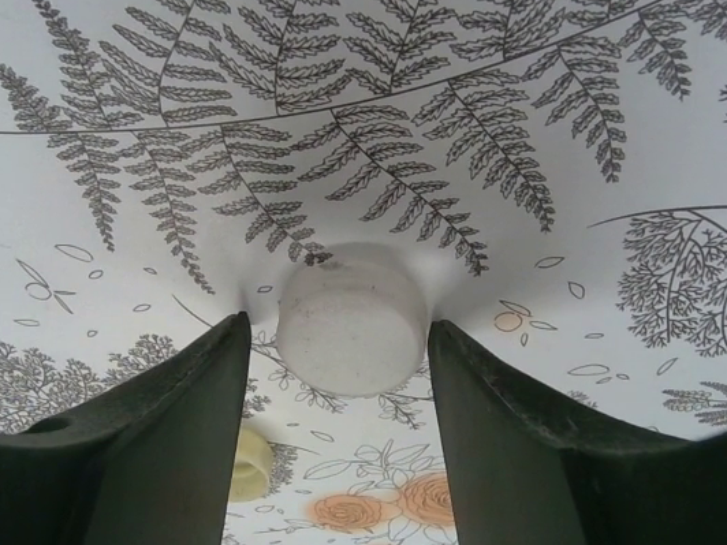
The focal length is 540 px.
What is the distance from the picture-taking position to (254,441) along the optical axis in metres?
0.183

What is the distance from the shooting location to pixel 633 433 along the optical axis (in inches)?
2.87

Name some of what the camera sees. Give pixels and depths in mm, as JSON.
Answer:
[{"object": "tablecloth", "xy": [519, 70], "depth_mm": 107}, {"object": "white cap", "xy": [353, 303], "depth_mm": 134}]

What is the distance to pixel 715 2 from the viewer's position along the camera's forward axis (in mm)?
98

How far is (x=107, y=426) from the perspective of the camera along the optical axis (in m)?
0.072

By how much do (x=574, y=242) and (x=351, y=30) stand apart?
72 mm

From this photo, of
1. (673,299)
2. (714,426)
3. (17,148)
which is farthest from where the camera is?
(714,426)

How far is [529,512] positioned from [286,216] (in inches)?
3.34

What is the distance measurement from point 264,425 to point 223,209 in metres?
0.086

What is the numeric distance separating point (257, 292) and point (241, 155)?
0.041 metres

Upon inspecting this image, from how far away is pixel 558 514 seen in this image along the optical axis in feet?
0.203

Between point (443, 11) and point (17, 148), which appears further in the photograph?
point (17, 148)

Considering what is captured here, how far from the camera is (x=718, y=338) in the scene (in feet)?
0.489

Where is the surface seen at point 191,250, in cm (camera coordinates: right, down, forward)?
(-4.5, -0.6, 13.8)

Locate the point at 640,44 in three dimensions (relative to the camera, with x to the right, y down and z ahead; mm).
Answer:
(53, -44, 103)

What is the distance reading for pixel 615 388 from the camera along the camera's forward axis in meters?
0.163

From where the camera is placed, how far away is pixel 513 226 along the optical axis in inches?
5.09

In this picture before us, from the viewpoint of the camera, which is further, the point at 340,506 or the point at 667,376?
the point at 340,506
